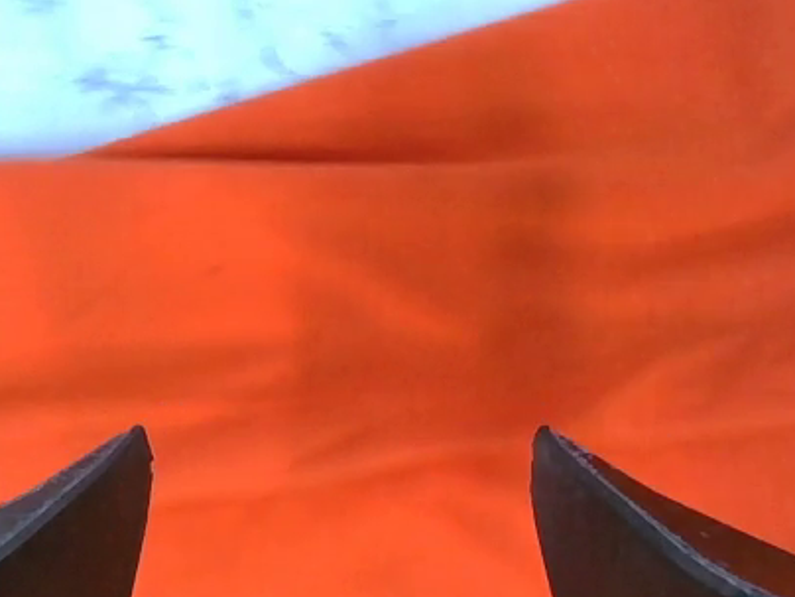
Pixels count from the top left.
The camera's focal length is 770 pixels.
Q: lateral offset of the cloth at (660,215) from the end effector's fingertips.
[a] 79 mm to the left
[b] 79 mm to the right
b
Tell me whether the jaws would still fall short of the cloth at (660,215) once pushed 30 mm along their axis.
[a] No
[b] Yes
b
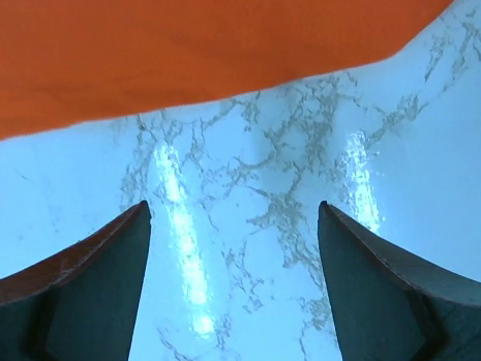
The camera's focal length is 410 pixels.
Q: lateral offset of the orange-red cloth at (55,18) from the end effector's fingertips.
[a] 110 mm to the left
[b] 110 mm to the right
a
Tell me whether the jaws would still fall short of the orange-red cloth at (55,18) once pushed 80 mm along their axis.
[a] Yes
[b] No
a
